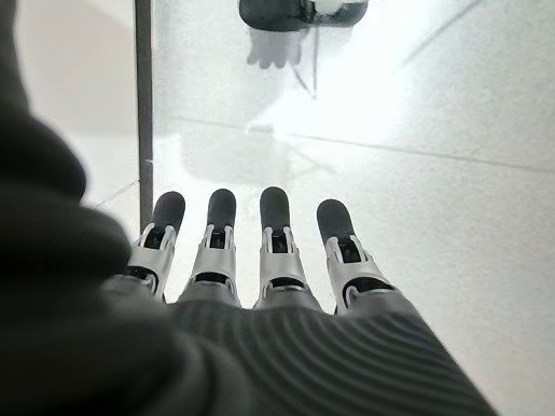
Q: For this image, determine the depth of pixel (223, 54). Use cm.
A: 51.5
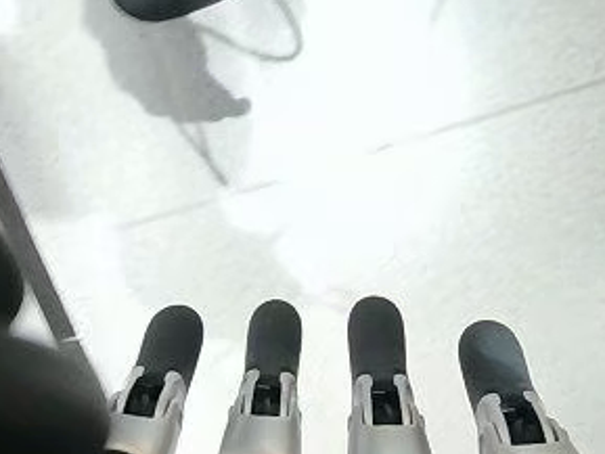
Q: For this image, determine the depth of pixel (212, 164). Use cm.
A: 58.0
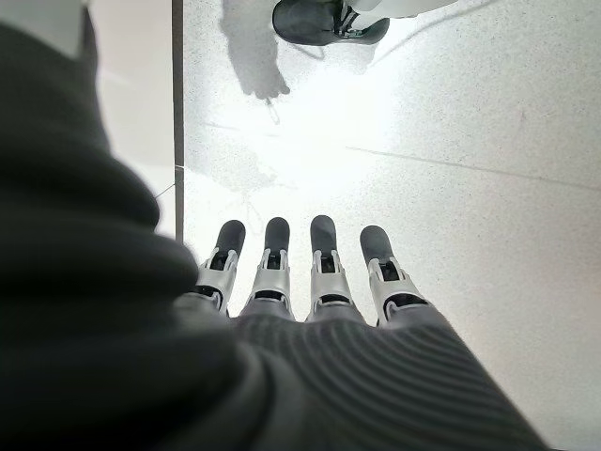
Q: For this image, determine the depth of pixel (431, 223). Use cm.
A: 59.1
